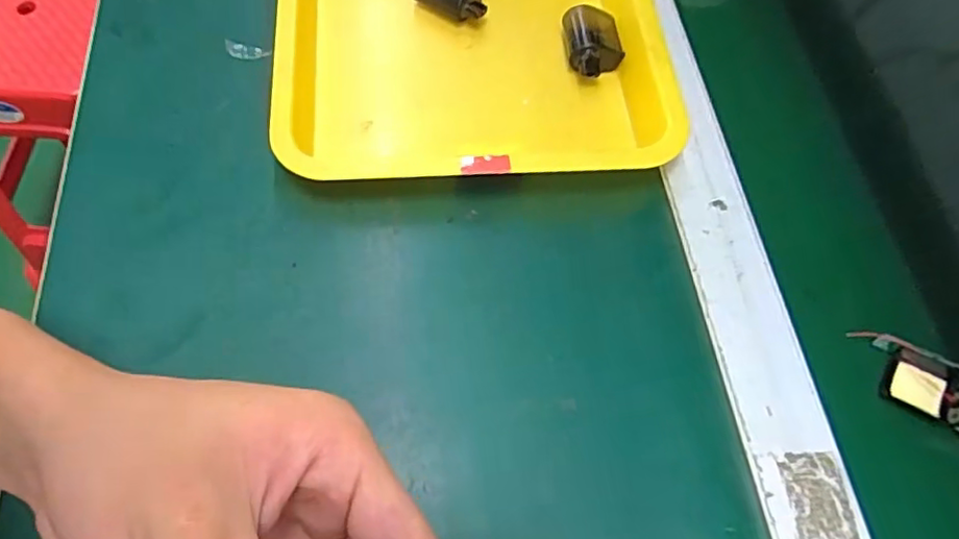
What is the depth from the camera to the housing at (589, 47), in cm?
44.3
